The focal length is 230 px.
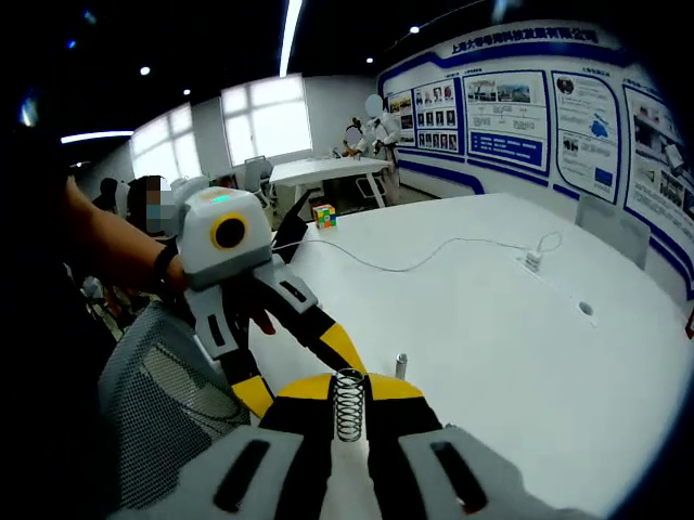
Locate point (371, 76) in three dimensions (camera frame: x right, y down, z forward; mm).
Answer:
(419, -3986, 3507)

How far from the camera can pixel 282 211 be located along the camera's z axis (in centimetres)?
279.7

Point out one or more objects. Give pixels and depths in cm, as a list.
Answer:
- short metal pin (399, 363): 21.6 cm

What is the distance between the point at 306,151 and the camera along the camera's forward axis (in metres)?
4.024

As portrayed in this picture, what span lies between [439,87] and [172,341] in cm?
357.9

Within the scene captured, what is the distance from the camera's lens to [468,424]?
0.183 m

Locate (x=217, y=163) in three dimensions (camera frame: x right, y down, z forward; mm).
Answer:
(-2600, -2033, 3548)

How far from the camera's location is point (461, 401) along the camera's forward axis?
0.211 m

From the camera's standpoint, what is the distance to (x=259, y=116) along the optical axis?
3.378 meters

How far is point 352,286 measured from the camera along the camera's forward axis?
428 millimetres

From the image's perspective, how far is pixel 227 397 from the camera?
0.780 feet

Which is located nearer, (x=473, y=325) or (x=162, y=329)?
(x=162, y=329)

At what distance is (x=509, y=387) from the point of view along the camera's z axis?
0.207m

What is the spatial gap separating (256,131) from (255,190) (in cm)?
217.7

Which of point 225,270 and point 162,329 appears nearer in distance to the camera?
point 225,270

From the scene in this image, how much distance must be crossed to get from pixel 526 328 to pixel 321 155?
429.9 cm

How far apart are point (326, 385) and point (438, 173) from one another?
358.3cm
